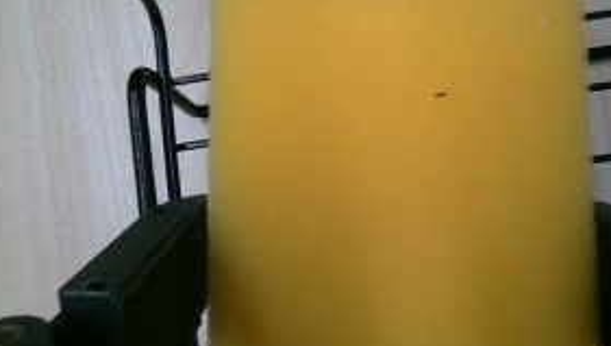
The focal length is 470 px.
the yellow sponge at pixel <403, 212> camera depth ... 7 cm
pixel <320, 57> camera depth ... 7 cm
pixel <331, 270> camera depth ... 7 cm
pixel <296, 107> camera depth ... 7 cm
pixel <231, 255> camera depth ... 7 cm
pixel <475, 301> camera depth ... 7 cm
